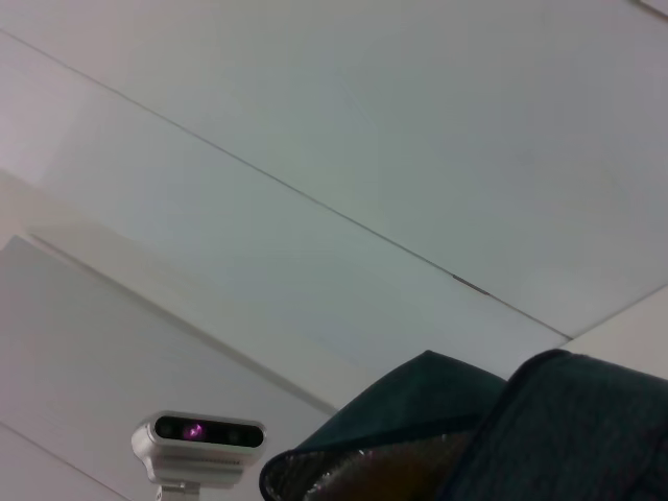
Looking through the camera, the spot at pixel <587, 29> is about 41.3 cm away.
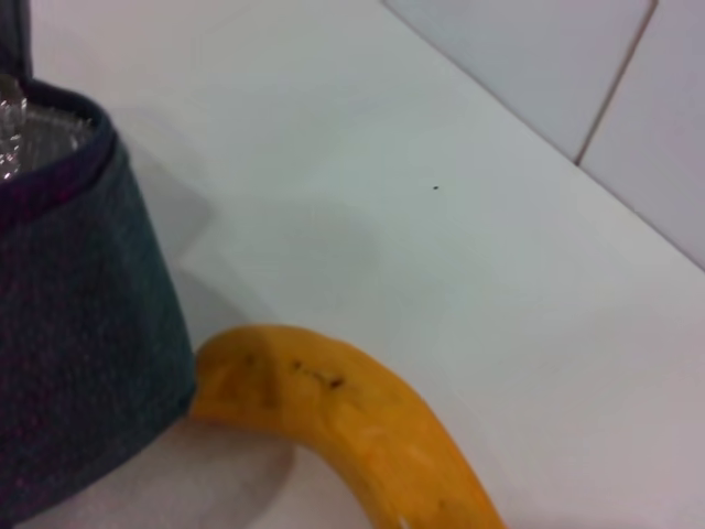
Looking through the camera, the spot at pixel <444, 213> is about 32.7 cm away.
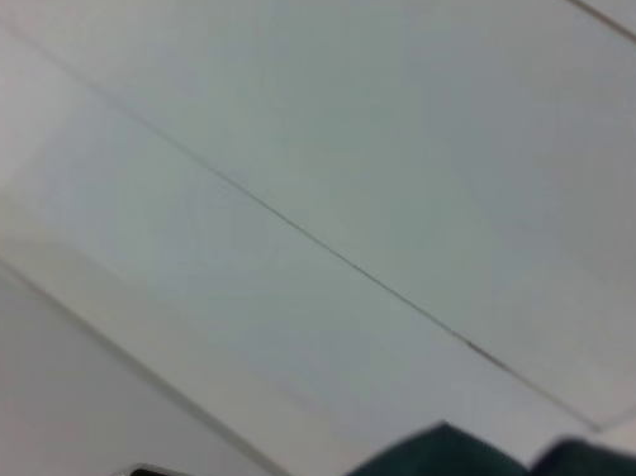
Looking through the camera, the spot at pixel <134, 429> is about 138.0 cm away.
